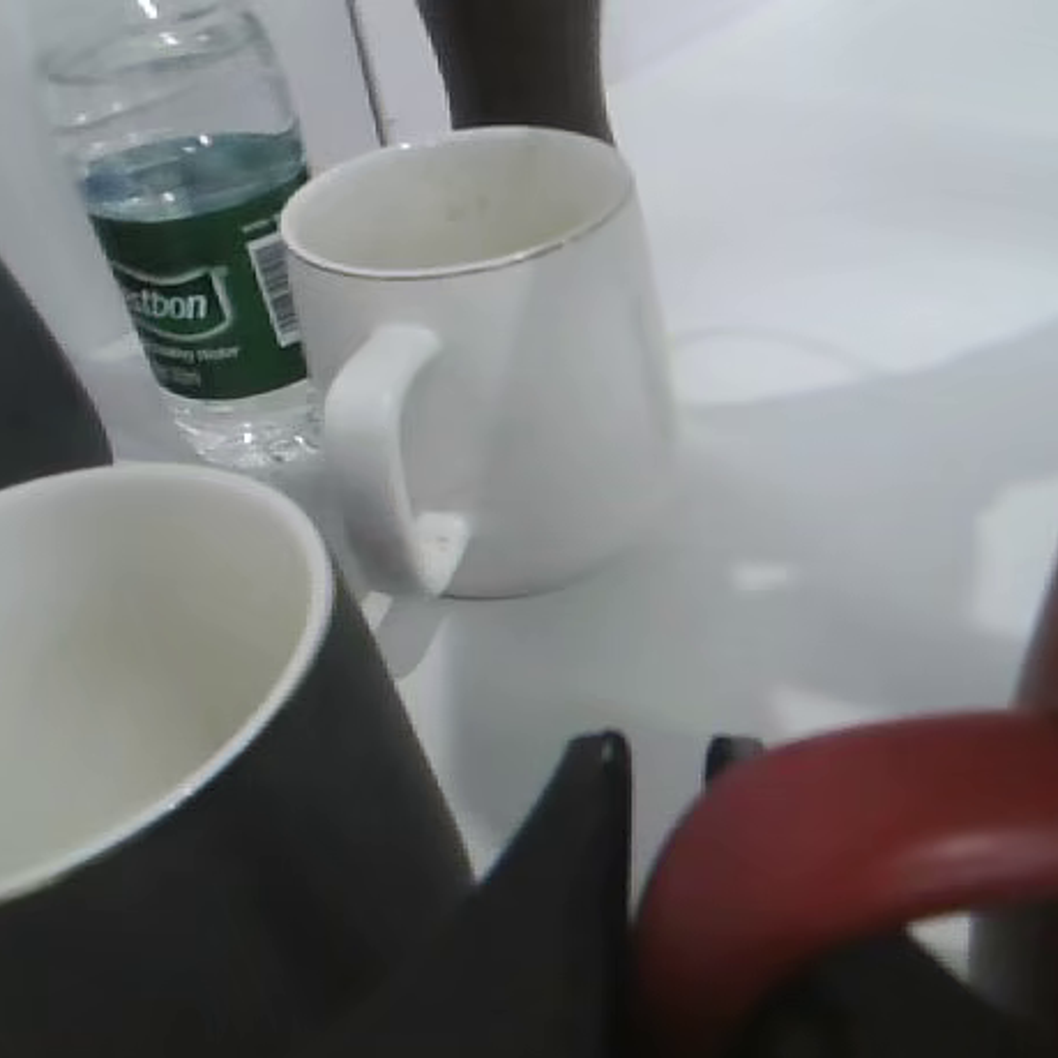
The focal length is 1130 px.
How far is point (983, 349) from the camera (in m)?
0.348
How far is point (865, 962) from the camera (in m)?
0.074
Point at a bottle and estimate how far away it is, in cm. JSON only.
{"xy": [169, 104], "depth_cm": 28.1}
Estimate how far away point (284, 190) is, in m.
0.297
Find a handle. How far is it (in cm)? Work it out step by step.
Position in the image: (411, 552)
Endpoints: (372, 334), (414, 589)
Size in pixels = sqrt((414 - 372)^2 + (589 - 334)^2) = 258 px
Real size ≈ 5.2 cm
Depth = focal length * real size / size in pixels = 1130 * 5.2 / 258 = 22.8 cm
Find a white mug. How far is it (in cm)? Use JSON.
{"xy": [471, 277], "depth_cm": 22.8}
